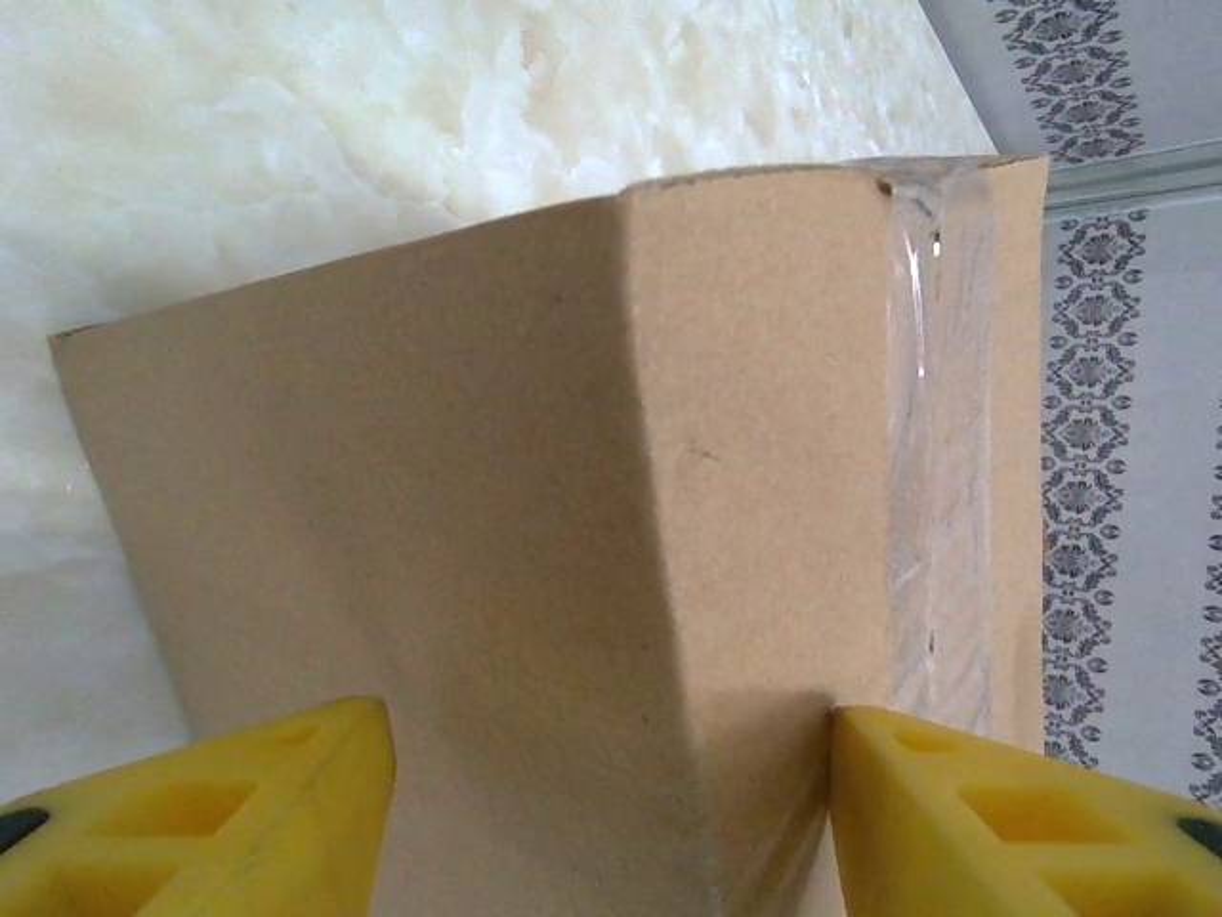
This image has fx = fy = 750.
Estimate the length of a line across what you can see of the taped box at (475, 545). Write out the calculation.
Real span ≈ 20.1 cm
Edge pixels: (126, 554), (1038, 533)
Apparent span = √((1038 - 126)² + (554 - 533)²) = 912 px
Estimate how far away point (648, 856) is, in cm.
8.1
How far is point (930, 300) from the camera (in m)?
0.106
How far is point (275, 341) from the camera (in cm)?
9.7
